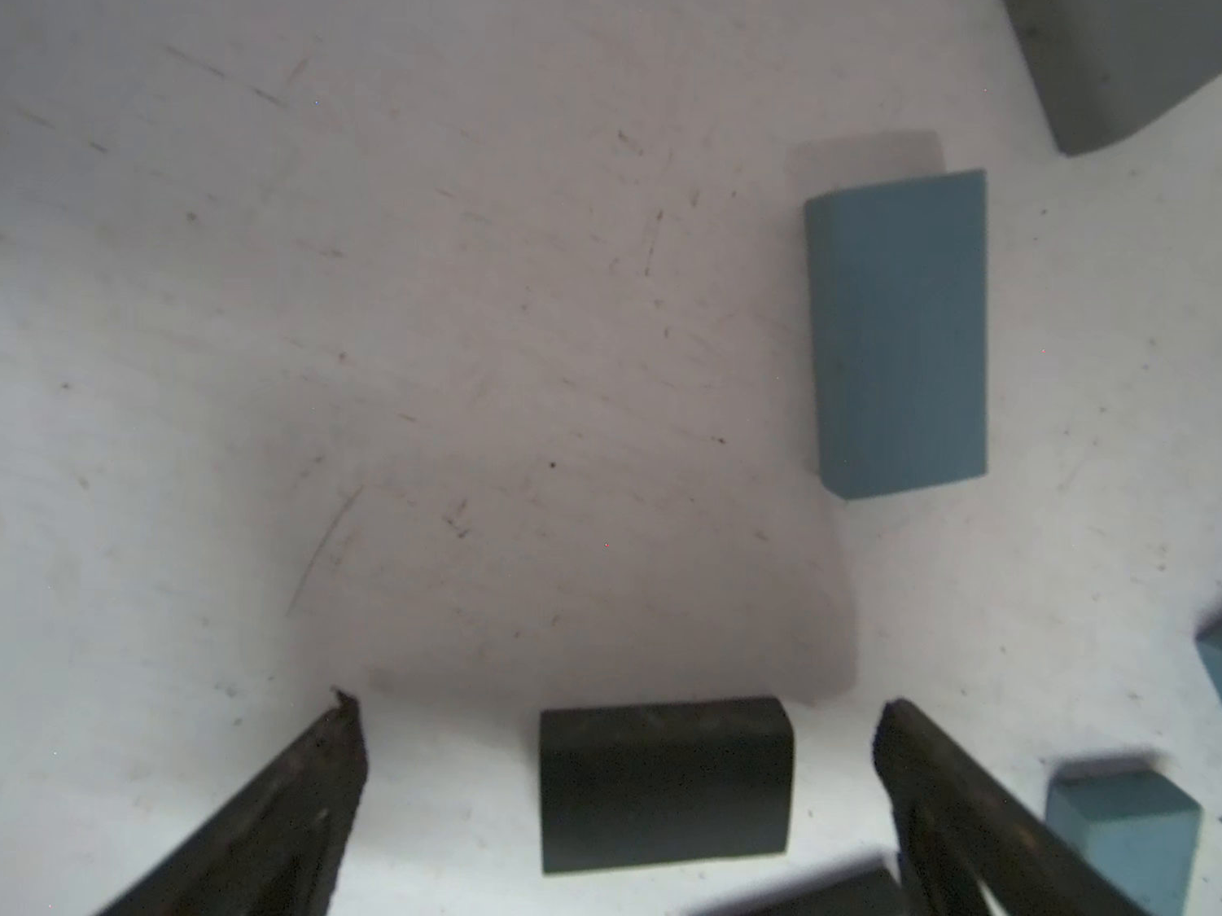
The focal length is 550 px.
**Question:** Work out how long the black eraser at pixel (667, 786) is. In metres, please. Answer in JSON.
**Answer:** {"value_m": 0.044}

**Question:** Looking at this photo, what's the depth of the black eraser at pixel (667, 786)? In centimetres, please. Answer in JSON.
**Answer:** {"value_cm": 9.4}

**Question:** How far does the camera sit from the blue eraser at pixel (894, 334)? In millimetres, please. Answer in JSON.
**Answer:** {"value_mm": 83}

